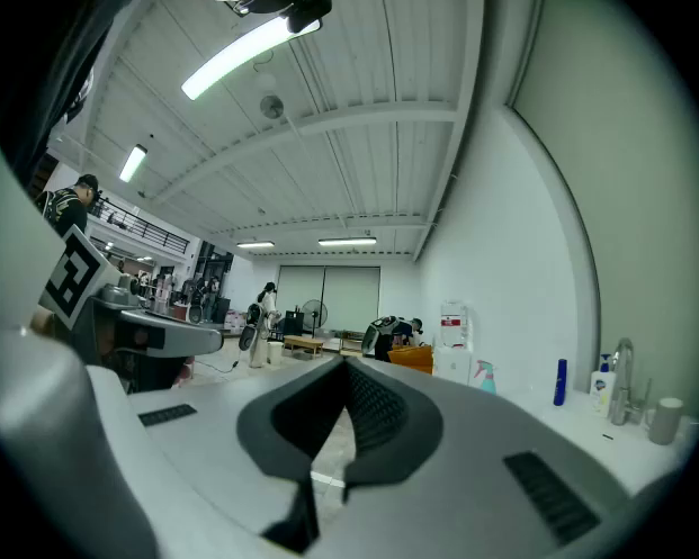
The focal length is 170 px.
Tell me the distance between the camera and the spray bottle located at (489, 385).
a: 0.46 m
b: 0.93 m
a
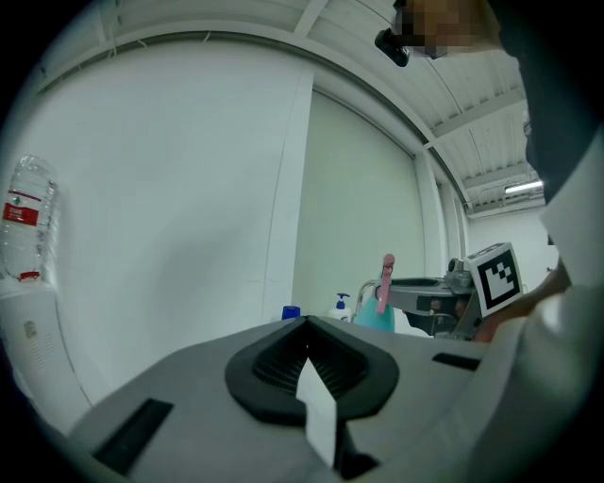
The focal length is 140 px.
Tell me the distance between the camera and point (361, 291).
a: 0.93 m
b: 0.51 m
b
